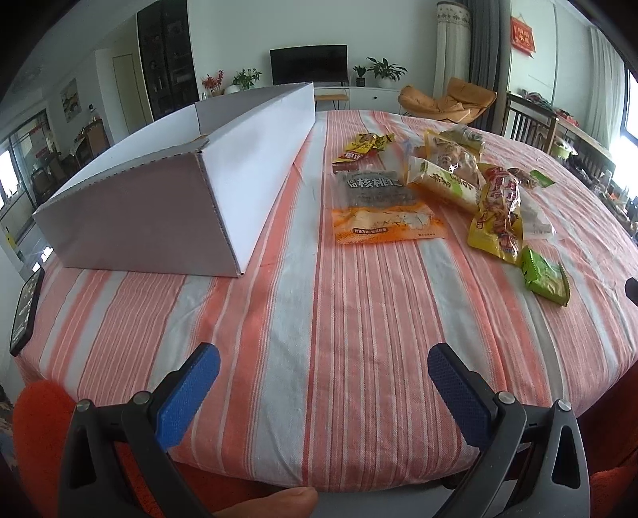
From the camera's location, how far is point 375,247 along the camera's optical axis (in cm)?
20.1

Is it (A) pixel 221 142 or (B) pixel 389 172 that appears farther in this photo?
(B) pixel 389 172

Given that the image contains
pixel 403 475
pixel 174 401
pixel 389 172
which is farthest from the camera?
pixel 389 172

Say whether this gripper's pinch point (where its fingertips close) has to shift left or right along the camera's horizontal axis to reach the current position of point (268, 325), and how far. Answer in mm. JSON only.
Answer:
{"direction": "left", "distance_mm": 35}

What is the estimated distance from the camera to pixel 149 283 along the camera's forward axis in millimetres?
186

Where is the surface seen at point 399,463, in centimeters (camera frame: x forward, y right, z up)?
(9.6, 4.0, -9.8)

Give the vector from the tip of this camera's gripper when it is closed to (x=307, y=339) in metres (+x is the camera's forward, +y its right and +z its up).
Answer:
(0.018, -0.009, -0.005)

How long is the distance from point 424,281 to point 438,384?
95mm

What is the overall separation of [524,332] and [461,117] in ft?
6.31

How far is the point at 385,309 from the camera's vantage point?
0.526 ft

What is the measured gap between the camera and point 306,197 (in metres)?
0.26

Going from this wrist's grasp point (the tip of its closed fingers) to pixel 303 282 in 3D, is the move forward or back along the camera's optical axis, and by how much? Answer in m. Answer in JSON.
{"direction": "forward", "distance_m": 0.049}

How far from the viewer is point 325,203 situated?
249 mm

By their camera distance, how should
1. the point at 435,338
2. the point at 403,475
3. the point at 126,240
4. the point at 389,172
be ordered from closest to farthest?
the point at 403,475 → the point at 435,338 → the point at 126,240 → the point at 389,172

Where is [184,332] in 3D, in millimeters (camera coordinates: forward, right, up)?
(153, -98, -41)

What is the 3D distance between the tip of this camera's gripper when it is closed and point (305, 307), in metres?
0.04

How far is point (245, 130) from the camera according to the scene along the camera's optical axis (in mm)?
155

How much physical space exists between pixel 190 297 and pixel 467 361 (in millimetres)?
203

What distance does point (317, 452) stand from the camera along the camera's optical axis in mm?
104

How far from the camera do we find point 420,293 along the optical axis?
6.56 inches

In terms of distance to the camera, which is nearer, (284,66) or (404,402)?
(404,402)

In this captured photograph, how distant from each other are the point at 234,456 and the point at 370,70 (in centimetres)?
310.1

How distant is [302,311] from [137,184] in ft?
0.47

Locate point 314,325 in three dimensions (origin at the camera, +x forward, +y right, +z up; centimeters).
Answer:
(15.6, -0.4, -3.2)

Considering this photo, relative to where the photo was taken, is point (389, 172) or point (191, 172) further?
point (389, 172)

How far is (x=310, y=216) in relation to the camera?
232mm

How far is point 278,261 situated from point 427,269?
0.388 ft
